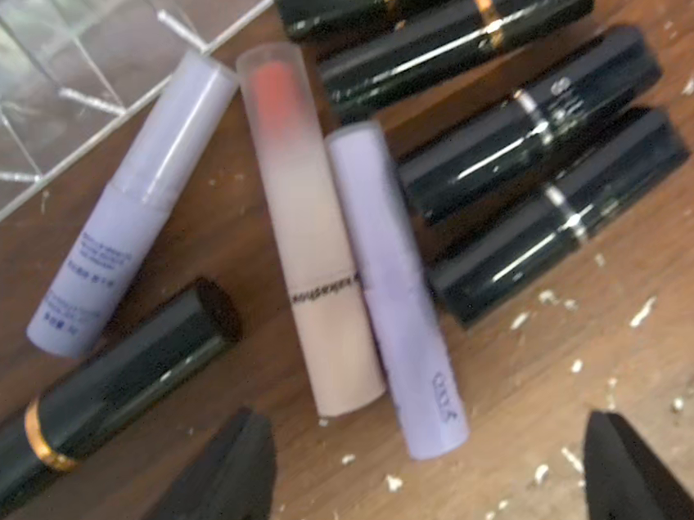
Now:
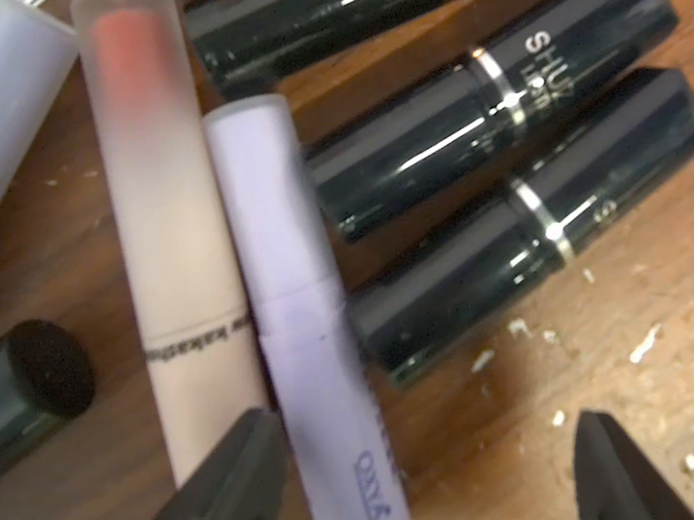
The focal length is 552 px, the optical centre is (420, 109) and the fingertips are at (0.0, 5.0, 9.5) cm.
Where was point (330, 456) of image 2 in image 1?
[414, 374]
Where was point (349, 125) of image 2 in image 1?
[427, 142]
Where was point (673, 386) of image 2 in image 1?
[665, 345]
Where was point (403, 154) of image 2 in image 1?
[464, 164]
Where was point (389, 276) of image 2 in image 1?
[454, 252]
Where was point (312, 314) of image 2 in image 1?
[400, 275]
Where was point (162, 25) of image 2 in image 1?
[296, 74]
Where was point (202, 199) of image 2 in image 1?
[326, 193]
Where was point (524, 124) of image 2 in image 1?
[551, 144]
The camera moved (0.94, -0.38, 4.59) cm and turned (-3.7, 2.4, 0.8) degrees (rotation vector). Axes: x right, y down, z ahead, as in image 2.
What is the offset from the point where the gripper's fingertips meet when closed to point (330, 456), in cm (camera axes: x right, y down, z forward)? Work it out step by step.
In image 1: (414, 374)
Lens distortion: small
Without the rotation = (414, 374) rotated by (3.7, -2.4, -0.8) degrees = (395, 332)
Shift in y = 332 - 456 = -124 px
Pixels from centre = 332 - 109 = 223 px
Depth = (focal length · move down - pixels from centre · move ahead) / shift = (552 · (-0.38) - 223 · 4.59) / (-124) = (-209.76 - 1023.57) / (-124) = -1233.33 / (-124) = 9.9 cm
Right of the camera ≈ -1.6 cm
Down from the camera ≈ 5.8 cm
From the fingertips = (right, down, depth) - fingertips = (-1.6, 5.8, 9.9) - (0.0, 5.0, 9.5) = (-1.6, 0.8, 0.4) cm
Between the fingers? yes
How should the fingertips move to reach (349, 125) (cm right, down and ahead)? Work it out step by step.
In image 1: (427, 142)
Lens distortion: small
Without the rotation = (427, 142) rotated by (3.7, -2.4, -0.8) degrees = (404, 106)
Shift in x = 404 - 349 = 55 px
Pixels from centre = 404 - 420 = -16 px
Depth = (focal length · move right - pixels from centre · move ahead) / shift = (552 · 0.94 - (-16) · 4.59) / 55 = (518.88 - (-73.44)) / 55 = 592.32 / 55 = 10.8 cm
Right of the camera = (x - centre x) · depth / focal length = (349 - 420) · 10.8 / 552 = -1.4 cm
Down from the camera = (y - centre y) · depth / focal length = (125 - 109) · 10.8 / 552 = 0.3 cm
From the fingertips = (right, down, depth) - fingertips = (-1.4, 0.3, 10.8) - (0.0, 5.0, 9.5) = (-1.4, -4.7, 1.3) cm
Between the fingers? no
